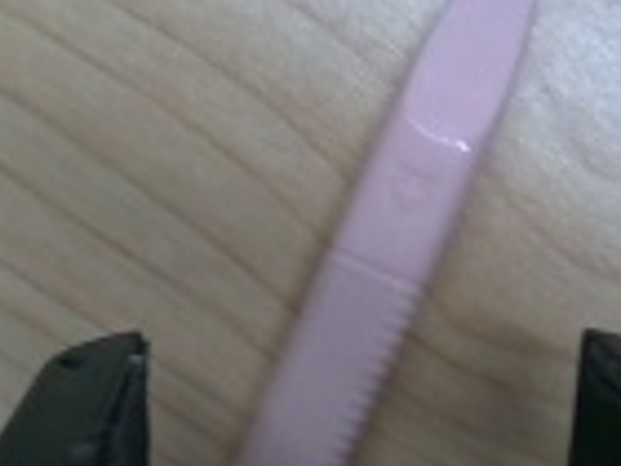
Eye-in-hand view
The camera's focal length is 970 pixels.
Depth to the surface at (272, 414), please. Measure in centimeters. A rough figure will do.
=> 13 cm
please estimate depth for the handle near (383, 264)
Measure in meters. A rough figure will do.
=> 0.12 m
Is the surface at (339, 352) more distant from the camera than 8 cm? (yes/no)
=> Yes
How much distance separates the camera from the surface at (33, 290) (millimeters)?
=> 128 mm
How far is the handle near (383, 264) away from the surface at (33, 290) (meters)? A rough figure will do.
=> 0.05 m
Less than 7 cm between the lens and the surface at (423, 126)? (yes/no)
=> No
